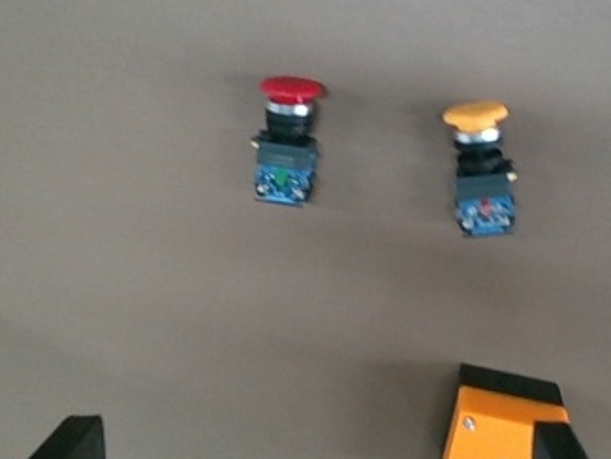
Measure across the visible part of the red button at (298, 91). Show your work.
Physical span ≈ 3.8 cm
Opposite edges: (262, 91), (324, 91)
Span in pixels = 324 - 262 = 62 px
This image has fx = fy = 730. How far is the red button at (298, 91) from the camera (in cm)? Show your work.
Distance from the camera = focal length · physical span / span in pixels = 730 · 3.8 / 62 = 44.7 cm
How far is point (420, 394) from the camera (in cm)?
52.0
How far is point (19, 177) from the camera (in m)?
0.51
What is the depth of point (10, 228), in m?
0.52
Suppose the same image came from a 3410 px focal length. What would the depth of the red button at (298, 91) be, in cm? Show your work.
Distance from the camera = focal length · physical span / span in pixels = 3410 · 3.8 / 62 = 209.0 cm
